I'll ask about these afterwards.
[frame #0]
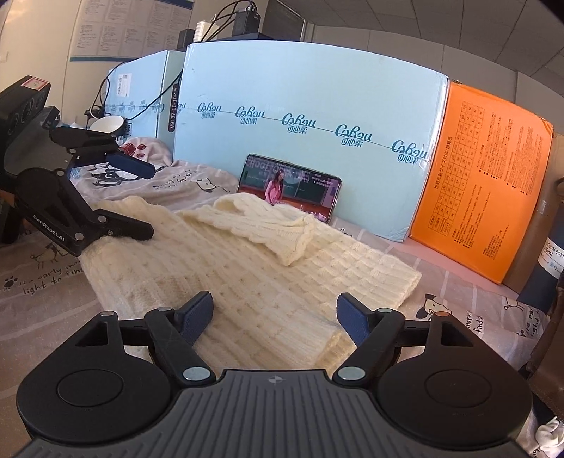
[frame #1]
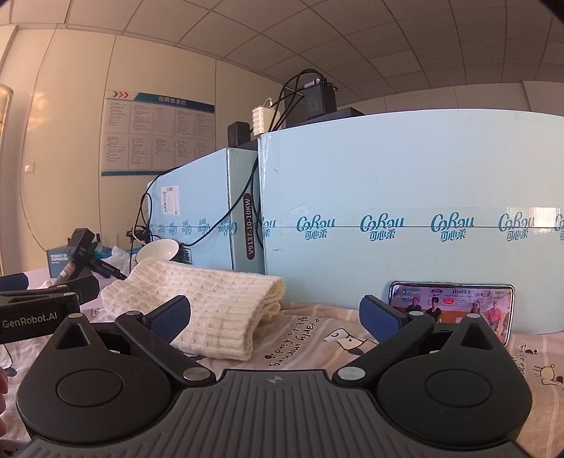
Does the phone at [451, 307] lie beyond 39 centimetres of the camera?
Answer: No.
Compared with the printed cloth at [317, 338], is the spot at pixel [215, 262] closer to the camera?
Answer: No.
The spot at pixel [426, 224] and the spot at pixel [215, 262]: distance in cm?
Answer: About 36.2 centimetres.
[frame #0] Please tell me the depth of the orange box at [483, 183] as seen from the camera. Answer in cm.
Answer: About 30.3 centimetres.
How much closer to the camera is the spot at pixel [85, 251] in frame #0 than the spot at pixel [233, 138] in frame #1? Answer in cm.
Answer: 41.0 centimetres.
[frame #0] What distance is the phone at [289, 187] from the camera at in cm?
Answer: About 39.8 centimetres.
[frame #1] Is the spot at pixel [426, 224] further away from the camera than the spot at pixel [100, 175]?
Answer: No.
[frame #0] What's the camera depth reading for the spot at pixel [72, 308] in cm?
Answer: About 14.8 centimetres.
